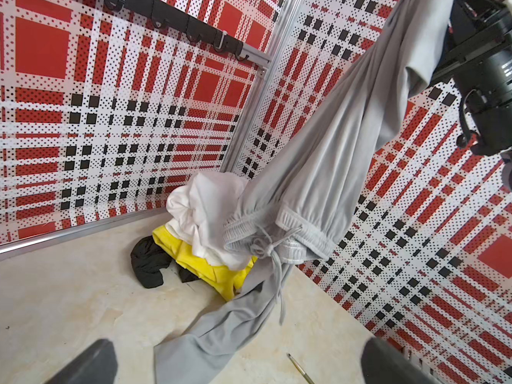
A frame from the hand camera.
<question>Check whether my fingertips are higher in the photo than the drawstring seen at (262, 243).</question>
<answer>no</answer>
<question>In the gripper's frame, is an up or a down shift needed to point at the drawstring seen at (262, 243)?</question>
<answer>down</answer>
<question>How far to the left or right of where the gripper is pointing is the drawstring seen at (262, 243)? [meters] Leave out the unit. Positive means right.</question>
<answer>+0.045</answer>
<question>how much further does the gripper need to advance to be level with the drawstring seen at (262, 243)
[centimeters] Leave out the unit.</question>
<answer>29.1</answer>
